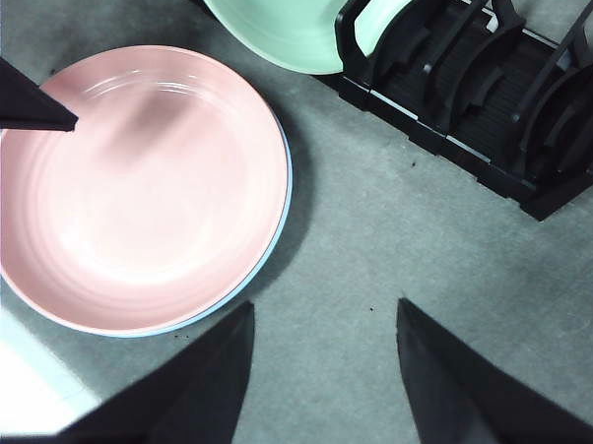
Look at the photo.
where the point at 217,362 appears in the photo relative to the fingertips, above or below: Below.
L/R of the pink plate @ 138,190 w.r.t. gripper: Left.
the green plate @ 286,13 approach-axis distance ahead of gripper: 0.226 m.
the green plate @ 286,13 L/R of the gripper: Left.
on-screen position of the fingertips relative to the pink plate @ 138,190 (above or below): Below.
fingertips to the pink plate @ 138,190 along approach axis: 0.202 m.
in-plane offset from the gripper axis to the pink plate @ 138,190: Left by 0.134 m, then down by 0.033 m.
